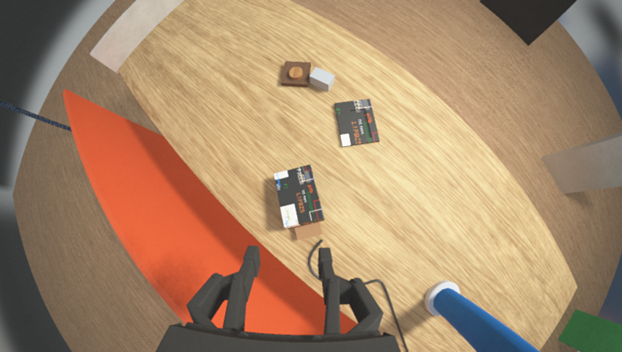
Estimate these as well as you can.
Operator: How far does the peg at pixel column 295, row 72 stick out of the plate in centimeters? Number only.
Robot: 1.1
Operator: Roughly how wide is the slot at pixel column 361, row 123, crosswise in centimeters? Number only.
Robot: 3.5
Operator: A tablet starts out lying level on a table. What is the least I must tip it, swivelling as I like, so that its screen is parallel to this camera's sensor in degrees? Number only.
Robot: 8
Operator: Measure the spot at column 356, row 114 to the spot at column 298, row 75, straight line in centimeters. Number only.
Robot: 16.2
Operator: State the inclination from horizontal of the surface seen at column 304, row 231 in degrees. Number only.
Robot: 0
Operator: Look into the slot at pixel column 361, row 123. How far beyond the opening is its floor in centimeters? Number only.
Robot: 0.5
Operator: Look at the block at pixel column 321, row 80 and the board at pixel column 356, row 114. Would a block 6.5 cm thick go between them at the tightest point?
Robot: Nope.
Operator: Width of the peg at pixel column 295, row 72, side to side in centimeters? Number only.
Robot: 3.2
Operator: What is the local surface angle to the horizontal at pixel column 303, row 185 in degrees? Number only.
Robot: 12
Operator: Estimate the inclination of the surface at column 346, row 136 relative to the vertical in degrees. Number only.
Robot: 90
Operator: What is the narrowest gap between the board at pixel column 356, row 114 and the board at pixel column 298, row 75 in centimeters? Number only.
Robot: 7.7
